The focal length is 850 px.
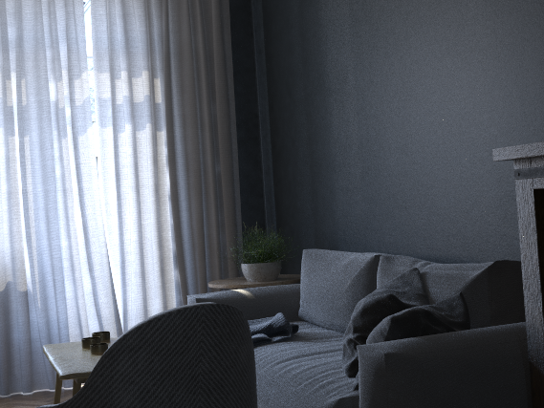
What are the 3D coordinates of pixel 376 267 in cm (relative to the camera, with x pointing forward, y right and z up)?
(380, 47, -28)

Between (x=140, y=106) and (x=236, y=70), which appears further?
(x=236, y=70)

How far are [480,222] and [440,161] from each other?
1.28 ft

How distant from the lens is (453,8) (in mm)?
3605

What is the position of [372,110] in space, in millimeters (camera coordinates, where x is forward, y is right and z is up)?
(4380, 521, 486)

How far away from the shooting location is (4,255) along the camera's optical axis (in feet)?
17.1

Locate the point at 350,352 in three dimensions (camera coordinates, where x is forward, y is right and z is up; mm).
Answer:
(3076, 283, -534)

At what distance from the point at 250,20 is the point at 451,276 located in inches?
132

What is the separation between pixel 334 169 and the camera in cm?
487

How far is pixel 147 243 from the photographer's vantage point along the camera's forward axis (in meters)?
5.51

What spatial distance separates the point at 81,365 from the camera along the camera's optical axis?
2.87 meters

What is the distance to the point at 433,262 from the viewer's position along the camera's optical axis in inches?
154

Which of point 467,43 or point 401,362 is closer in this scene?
point 401,362

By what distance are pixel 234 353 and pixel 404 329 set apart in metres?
0.76

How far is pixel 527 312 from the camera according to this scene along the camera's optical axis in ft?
8.47

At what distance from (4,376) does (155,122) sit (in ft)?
6.01

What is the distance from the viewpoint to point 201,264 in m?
5.62

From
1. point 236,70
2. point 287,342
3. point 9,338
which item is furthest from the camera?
point 236,70

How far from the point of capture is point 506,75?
3.29 m

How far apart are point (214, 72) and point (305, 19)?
0.88m

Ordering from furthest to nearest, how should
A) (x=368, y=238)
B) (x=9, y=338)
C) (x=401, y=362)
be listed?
(x=9, y=338), (x=368, y=238), (x=401, y=362)

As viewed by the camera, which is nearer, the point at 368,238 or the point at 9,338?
the point at 368,238

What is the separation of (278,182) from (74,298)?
1532mm
